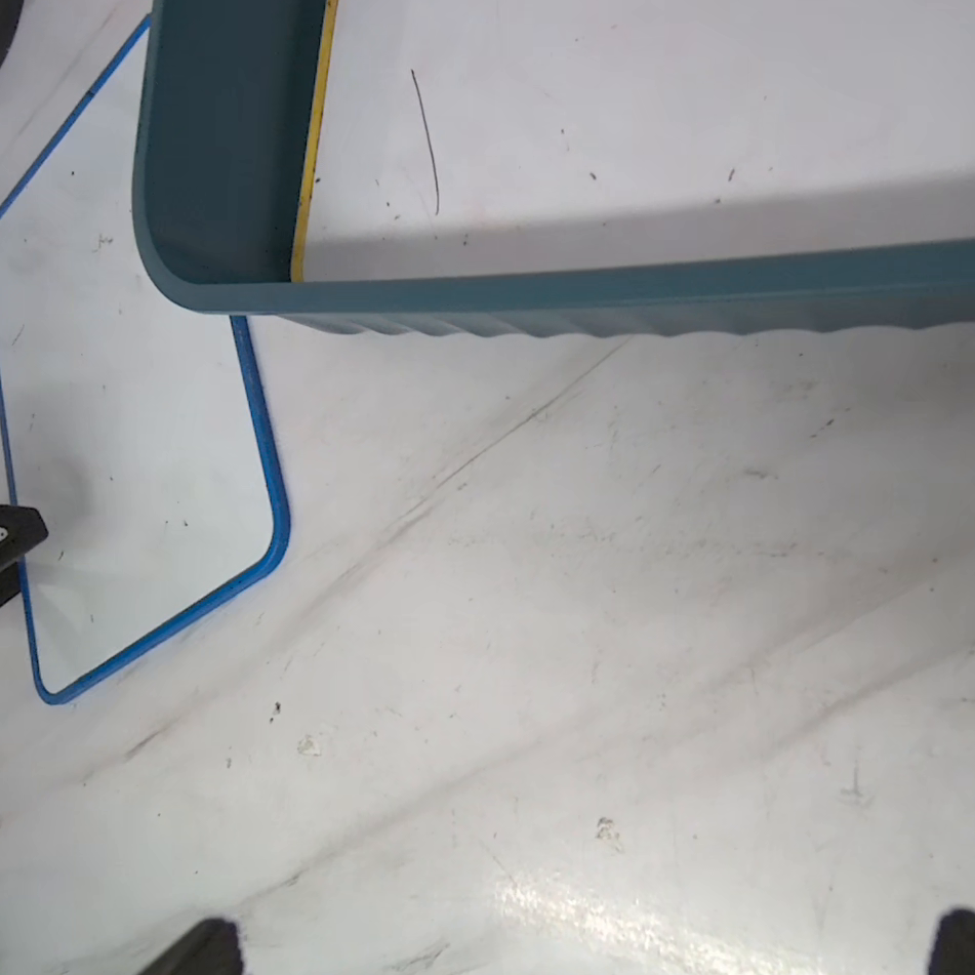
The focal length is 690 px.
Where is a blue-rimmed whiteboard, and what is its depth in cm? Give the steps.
Pixel: (130, 390)
Edges: (93, 87), (166, 637)
Size in pixels = sqrt((166 - 93)**2 + (637 - 87)**2) = 555 px
Physical size ~ 31.8 cm
Distance from the camera = focal length * physical size / size in pixels = 690 * 31.8 / 555 = 39.5 cm
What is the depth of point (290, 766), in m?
0.29
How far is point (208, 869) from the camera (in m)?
0.32
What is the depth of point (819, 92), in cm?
20.3
